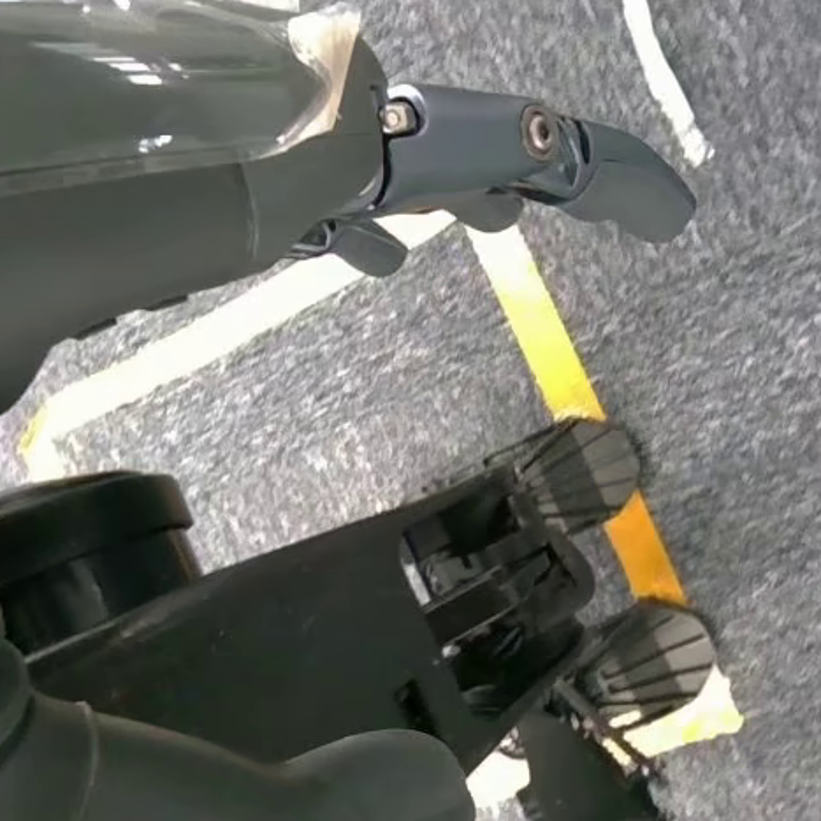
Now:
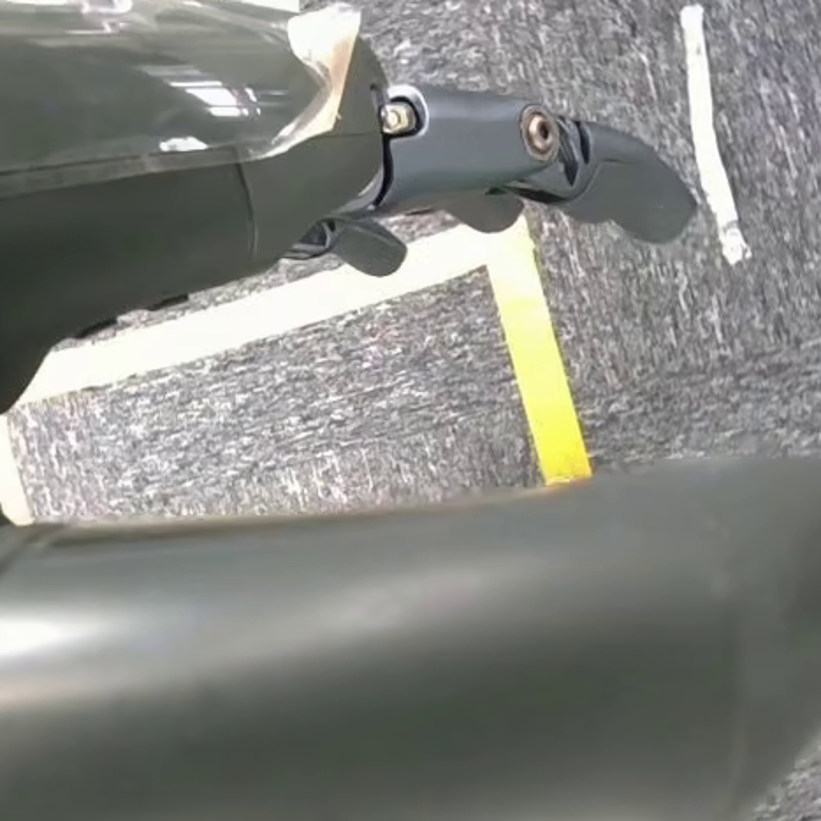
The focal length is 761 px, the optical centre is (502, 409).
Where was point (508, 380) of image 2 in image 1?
[501, 323]
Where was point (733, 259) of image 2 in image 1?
[698, 160]
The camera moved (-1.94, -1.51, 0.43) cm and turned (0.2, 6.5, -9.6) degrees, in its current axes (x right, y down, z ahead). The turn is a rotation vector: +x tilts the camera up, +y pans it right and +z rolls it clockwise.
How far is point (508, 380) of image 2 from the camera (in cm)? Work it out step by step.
In image 1: (501, 323)
Lens distortion: small
Corrected for the turn = (501, 323) rotated by (-0.2, -6.5, 9.6) degrees = (429, 319)
Parallax in x = 429 - 508 = -79 px
Pixels from centre = 429 - 502 = -73 px
Depth = (focal length × move right - pixels from centre × move ahead) / parallax = (761 × (-1.94) - (-73) × 0.43) / (-79) = (-1476.34 - (-31.39)) / (-79) = -1444.95 / (-79) = 18.3 cm
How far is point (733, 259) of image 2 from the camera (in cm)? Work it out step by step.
In image 1: (698, 160)
Lens distortion: small
Corrected for the turn = (698, 160) rotated by (-0.2, -6.5, 9.6) degrees = (646, 197)
Parallax in x = 646 - 733 = -87 px
Pixels from centre = 646 - 502 = 144 px
Depth = (focal length × move right - pixels from centre × move ahead) / parallax = (761 × (-1.94) - 144 × 0.43) / (-87) = (-1476.34 - 61.92) / (-87) = -1538.26 / (-87) = 17.7 cm
